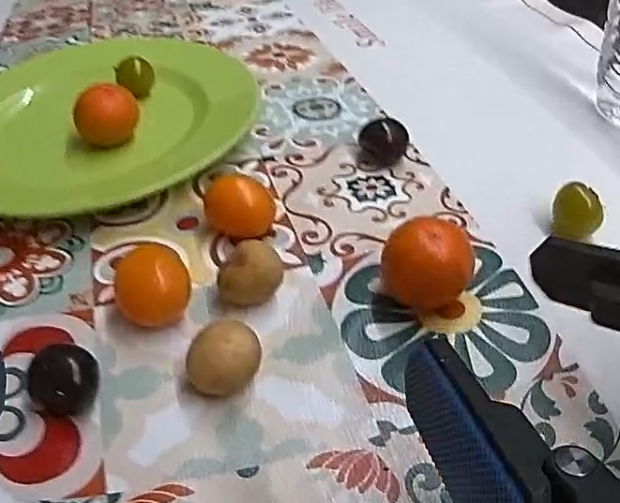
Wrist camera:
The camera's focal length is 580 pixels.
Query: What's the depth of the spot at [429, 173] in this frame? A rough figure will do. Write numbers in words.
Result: thirty-two centimetres
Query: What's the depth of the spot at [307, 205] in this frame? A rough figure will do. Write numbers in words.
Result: thirty centimetres
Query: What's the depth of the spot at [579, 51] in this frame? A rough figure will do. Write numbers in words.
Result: forty-seven centimetres
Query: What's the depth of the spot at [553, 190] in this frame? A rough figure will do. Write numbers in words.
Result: thirty-two centimetres
